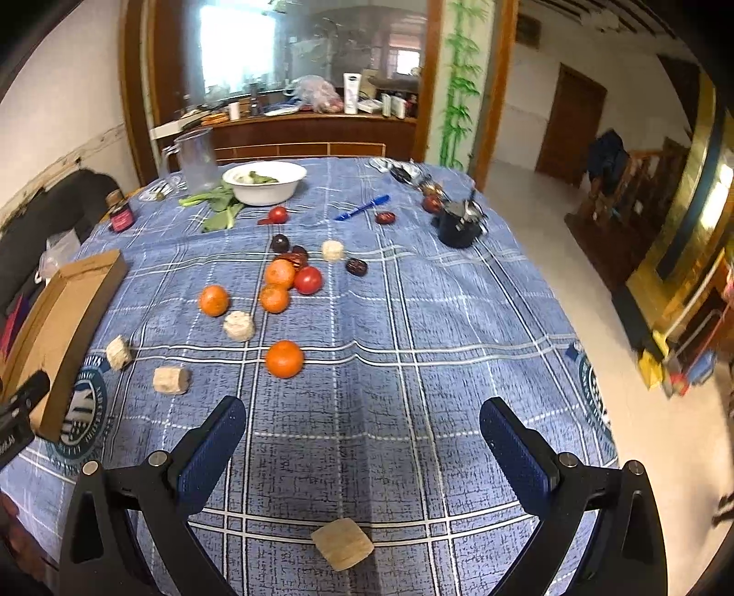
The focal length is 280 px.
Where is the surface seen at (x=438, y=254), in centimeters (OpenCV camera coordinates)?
(10.3, -8.4, 37.1)

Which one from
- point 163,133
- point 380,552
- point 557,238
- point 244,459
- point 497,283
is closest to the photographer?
point 380,552

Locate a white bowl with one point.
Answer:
(265, 180)

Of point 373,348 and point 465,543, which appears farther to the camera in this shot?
point 373,348

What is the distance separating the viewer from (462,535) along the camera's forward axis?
0.151 metres

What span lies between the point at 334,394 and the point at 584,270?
2.478 m

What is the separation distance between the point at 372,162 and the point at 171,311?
1.790 feet

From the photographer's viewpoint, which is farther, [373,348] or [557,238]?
[557,238]

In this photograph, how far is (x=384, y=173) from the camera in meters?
0.567

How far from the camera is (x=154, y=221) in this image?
0.431 meters

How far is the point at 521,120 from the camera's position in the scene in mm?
2983

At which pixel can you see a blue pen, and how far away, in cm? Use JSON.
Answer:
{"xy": [362, 207], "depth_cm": 44.7}

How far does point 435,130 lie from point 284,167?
0.771 meters

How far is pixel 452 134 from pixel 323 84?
54.3 cm

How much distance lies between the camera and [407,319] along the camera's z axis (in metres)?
0.294

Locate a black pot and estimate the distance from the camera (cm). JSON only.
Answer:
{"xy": [458, 225], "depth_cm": 34.2}

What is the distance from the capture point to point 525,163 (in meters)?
3.474

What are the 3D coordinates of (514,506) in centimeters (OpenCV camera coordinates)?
(12.1, 15.3, 16.2)

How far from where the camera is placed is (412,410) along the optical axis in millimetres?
225

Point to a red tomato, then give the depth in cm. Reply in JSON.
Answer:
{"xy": [308, 279], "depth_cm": 29.9}

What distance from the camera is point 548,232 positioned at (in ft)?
7.048
